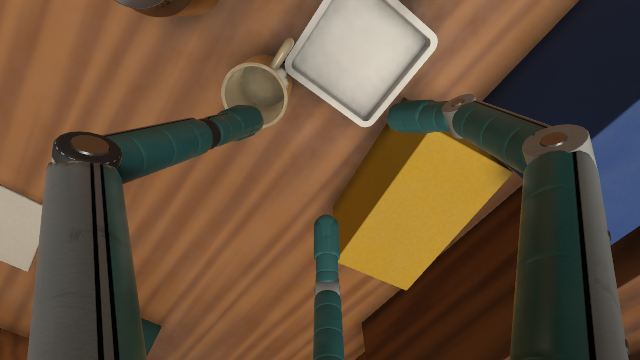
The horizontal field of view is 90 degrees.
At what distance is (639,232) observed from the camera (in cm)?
37.3

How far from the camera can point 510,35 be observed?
1.446ft

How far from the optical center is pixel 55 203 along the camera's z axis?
67 mm

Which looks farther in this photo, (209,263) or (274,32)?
(209,263)

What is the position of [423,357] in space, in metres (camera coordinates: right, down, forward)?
(0.169, 0.289, 0.528)

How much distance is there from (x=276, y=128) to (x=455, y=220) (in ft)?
0.949

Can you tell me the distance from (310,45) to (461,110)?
365mm

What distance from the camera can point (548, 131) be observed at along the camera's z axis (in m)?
0.085

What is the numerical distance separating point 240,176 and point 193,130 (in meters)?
0.437

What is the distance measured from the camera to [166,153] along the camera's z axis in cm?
10.2

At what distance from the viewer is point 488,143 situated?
103mm

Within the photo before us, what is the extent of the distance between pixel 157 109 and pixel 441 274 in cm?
55.5

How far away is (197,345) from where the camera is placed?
753 millimetres

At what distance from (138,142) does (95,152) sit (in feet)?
0.049

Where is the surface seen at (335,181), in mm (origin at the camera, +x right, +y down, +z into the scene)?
(26, 3, 548)

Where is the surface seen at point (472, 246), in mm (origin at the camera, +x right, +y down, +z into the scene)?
(267, 116, 566)

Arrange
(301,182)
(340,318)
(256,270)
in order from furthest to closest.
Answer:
(256,270) → (301,182) → (340,318)

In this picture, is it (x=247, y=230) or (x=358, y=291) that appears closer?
(x=247, y=230)

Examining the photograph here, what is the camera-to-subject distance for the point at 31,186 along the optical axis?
0.555 meters

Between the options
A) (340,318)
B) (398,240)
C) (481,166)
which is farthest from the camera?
(398,240)

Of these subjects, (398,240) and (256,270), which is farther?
(256,270)

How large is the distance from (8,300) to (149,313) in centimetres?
29.2

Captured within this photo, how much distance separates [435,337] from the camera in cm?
52.9
